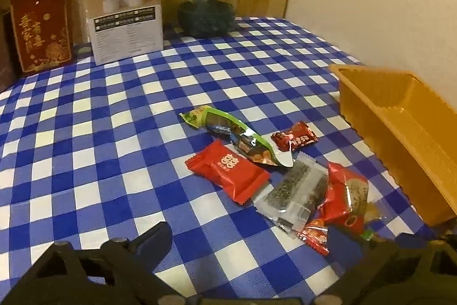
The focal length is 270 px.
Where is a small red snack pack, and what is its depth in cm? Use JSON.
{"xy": [226, 168], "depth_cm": 24.7}
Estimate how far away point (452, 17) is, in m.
0.326
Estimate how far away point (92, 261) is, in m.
0.076
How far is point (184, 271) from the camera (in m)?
0.195
